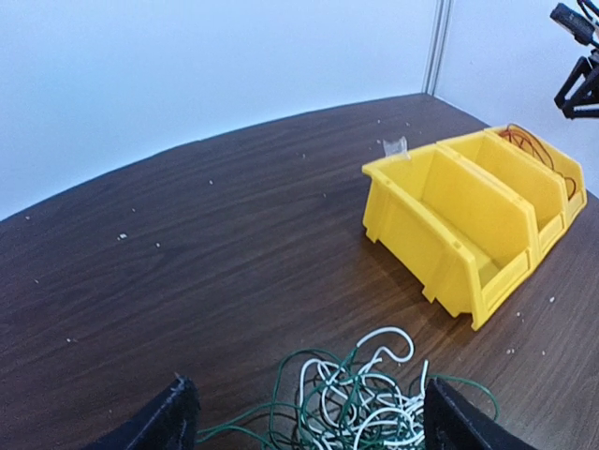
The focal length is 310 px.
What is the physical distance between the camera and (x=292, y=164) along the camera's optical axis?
1.455 feet

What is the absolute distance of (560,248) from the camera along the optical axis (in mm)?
333

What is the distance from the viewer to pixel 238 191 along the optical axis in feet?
1.29

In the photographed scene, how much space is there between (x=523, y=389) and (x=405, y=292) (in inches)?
5.86

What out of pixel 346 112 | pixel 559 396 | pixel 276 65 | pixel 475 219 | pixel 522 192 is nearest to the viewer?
pixel 559 396

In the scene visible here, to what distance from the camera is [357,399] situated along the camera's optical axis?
21.3cm

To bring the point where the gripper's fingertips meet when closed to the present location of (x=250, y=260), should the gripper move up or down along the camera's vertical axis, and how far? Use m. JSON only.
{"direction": "up", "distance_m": 0.028}

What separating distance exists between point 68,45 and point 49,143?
15.7cm

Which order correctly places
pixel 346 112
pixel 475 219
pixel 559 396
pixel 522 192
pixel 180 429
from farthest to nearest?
pixel 346 112 > pixel 522 192 > pixel 475 219 > pixel 559 396 > pixel 180 429

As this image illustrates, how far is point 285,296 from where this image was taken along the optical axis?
28.5 cm

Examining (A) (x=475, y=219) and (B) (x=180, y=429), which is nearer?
(B) (x=180, y=429)

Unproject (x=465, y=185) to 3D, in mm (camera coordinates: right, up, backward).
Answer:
(175, 55, -318)

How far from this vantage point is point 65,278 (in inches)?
11.15

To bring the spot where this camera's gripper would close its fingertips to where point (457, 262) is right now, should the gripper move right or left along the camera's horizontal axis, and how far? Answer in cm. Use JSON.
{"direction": "right", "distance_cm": 11.8}

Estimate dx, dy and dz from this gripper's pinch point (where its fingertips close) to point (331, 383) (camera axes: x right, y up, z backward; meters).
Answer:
(0.018, -0.061, -0.130)

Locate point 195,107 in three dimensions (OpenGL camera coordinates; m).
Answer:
(-0.191, 0.217, -0.484)

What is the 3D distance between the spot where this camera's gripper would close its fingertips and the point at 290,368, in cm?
15.3

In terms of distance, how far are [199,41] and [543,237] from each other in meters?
0.55

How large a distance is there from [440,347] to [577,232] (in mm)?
335

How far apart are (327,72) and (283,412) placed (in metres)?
0.59

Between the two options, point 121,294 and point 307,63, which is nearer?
point 121,294

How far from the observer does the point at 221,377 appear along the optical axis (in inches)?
8.93

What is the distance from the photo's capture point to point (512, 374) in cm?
22.2

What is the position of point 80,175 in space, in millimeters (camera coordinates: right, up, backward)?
(-384, 100, -431)

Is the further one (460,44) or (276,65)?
(460,44)

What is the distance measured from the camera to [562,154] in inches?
14.82

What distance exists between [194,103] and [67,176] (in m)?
0.25
